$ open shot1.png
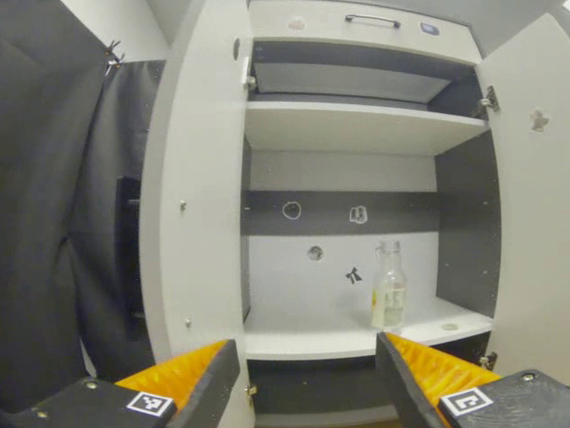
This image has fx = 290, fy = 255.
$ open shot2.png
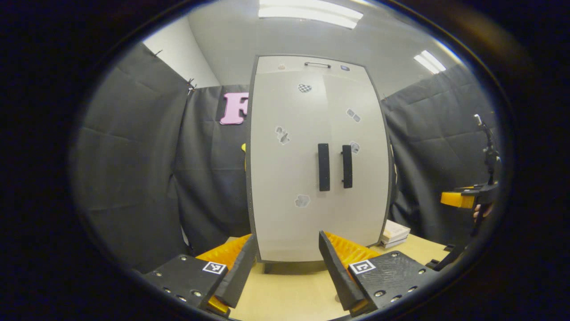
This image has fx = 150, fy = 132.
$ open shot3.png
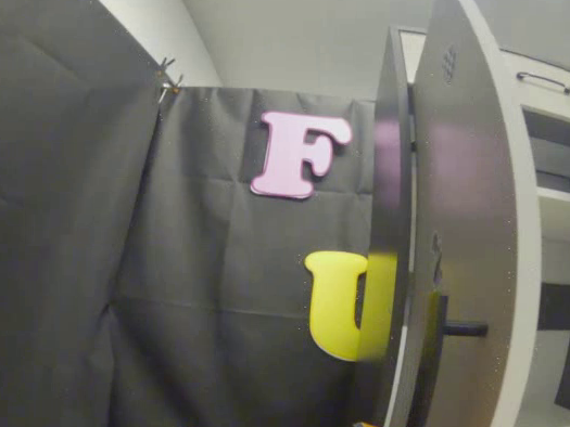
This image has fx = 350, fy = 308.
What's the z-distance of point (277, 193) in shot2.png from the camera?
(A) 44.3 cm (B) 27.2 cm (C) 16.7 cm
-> (A)
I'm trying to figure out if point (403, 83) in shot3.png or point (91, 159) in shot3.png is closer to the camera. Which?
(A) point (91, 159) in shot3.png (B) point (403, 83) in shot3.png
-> (B)
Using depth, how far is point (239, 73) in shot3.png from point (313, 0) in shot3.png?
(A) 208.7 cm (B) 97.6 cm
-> (B)
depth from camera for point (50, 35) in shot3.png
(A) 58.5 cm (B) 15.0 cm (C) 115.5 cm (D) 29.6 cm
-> (A)
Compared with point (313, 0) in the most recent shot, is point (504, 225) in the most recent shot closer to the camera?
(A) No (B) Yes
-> (B)
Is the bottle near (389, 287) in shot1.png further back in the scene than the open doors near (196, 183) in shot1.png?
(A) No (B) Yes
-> (B)
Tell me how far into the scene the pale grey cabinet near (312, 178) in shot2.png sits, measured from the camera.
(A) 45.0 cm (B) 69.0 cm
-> (A)
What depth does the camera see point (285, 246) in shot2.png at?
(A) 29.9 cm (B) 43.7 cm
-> (B)
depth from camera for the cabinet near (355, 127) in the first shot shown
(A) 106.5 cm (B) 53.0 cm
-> (B)
